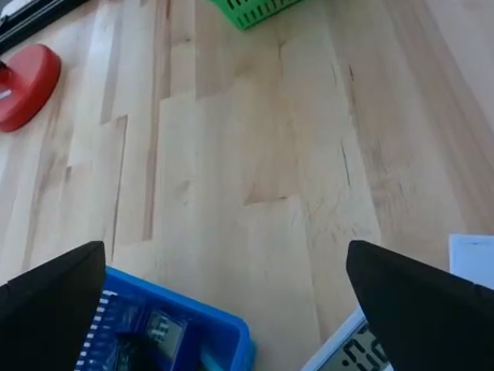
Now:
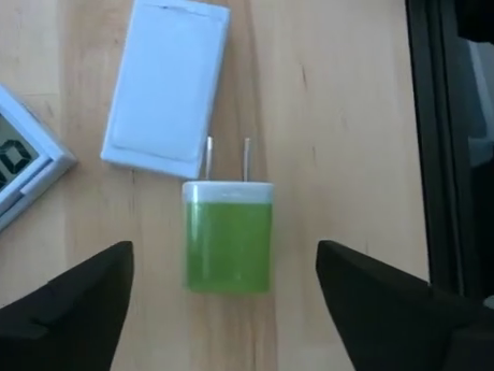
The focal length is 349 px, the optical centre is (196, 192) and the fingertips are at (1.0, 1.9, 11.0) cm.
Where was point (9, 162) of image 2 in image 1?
[379, 354]
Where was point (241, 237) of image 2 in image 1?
out of view
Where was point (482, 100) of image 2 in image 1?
out of view
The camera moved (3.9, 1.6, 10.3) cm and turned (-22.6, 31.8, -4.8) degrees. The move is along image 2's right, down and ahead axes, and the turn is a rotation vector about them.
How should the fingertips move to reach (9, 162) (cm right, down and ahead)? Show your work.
Same point in image 1: (379, 354)
Lens distortion: small
Without the rotation = (379, 354) rotated by (22.6, -31.8, 4.8) degrees = (157, 200)
Parallax in x = 157 - 9 = 148 px
Pixels from centre = 157 - 196 = -39 px
Depth = (focal length * move right - pixels from centre * move ahead) / parallax = (349 * 3.9 - (-39) * 10.3) / 148 = (1361.1 - (-401.7)) / 148 = 1762.8 / 148 = 11.9 cm
Right of the camera = (x - centre x) * depth / focal length = (9 - 196) * 11.9 / 349 = -6.4 cm
Down from the camera = (y - centre y) * depth / focal length = (162 - 192) * 11.9 / 349 = -1.0 cm
From the fingertips = (right, down, depth) - fingertips = (-6.4, -1.0, 11.9) - (1.0, 1.9, 11.0) = (-7.4, -2.9, 0.9) cm
If I closed now, would that point be between the fingertips? no
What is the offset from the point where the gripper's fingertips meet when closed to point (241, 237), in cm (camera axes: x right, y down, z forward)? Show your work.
Same point in image 1: out of view, so can't triangulate
Depth ≈ 10.2 cm
Right of the camera = (x - centre x) * depth / focal length = (241 - 196) * 10.2 / 349 = 1.3 cm
Down from the camera = (y - centre y) * depth / focal length = (237 - 192) * 10.2 / 349 = 1.3 cm
From the fingertips = (right, down, depth) - fingertips = (1.3, 1.3, 10.2) - (1.0, 1.9, 11.0) = (0.3, -0.6, -0.8) cm
If I closed now, would that point be between the fingertips? yes
